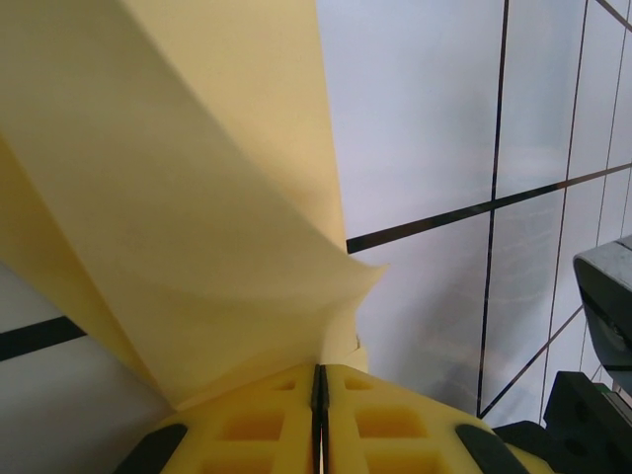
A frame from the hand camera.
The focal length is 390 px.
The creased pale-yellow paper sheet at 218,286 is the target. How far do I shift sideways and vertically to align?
2 centimetres left / 3 centimetres up
